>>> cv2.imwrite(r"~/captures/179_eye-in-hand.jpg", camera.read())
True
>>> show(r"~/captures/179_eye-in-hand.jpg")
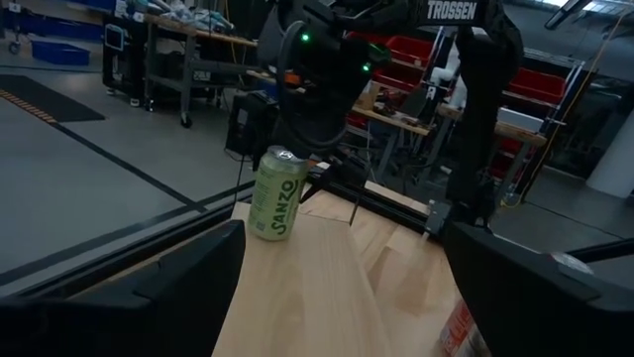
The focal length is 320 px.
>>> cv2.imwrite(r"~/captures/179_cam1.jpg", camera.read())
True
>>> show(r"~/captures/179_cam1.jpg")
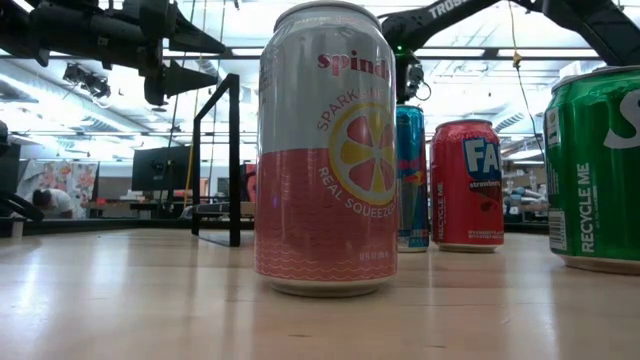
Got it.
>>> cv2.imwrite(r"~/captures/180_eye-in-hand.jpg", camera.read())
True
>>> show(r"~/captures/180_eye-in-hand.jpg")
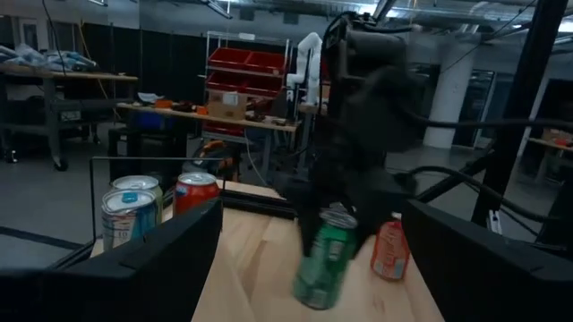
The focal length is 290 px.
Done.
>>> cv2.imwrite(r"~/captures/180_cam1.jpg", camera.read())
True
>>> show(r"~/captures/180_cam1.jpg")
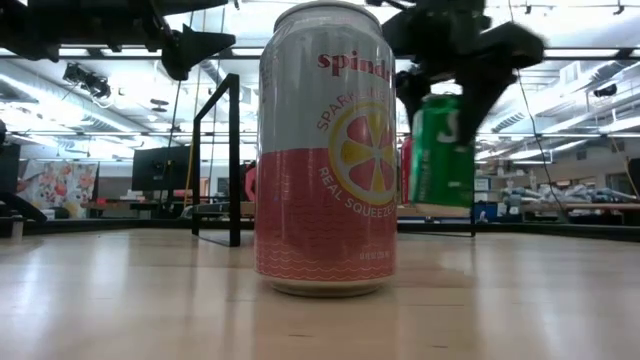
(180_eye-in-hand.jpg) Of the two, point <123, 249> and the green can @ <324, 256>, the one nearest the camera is point <123, 249>.
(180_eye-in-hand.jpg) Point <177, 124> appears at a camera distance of 3.28 m.
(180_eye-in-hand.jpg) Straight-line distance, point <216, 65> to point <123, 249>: 4.66 m.
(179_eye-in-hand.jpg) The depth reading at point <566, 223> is 3.59 m.
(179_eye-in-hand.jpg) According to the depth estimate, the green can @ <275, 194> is 0.43 m from the camera.
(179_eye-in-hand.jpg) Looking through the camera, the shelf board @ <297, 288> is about 0.39 m away.
